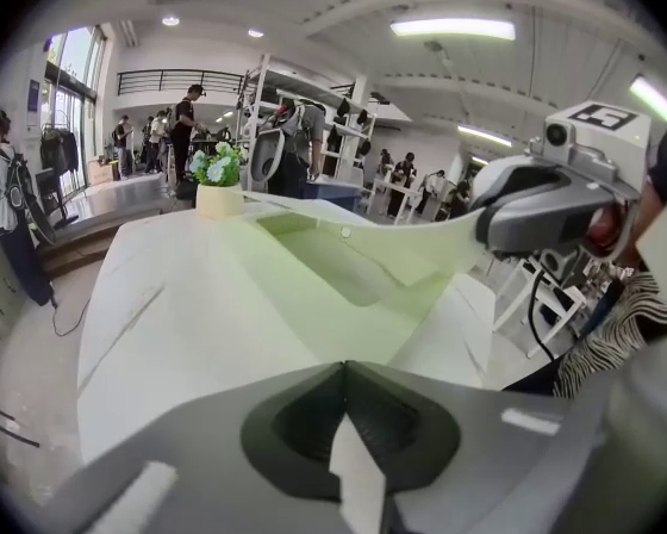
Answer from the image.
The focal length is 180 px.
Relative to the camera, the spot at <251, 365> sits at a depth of 0.146 m.
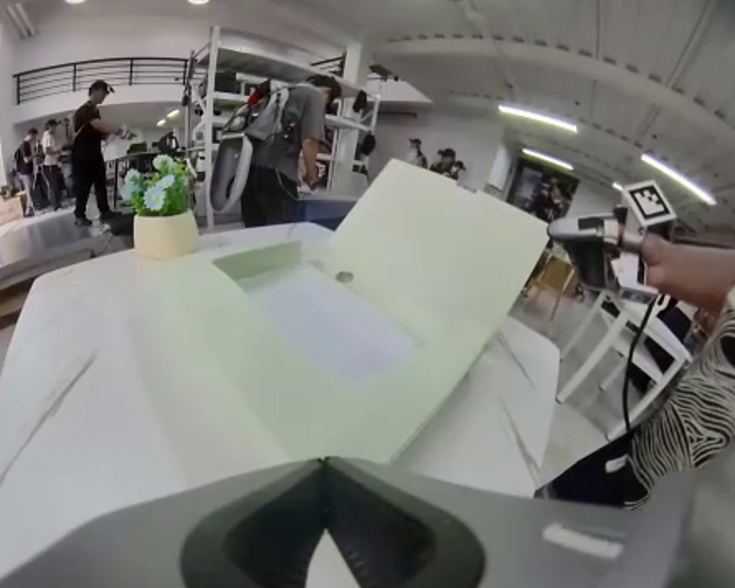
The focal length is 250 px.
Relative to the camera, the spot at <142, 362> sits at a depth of 0.169 m.
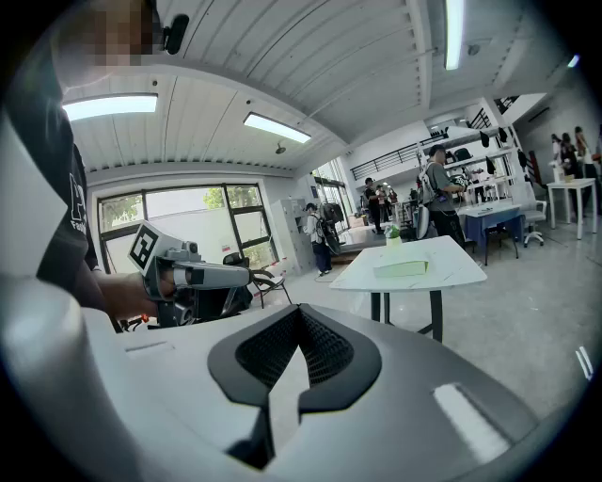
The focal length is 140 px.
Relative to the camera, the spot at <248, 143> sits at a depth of 2.349 m.
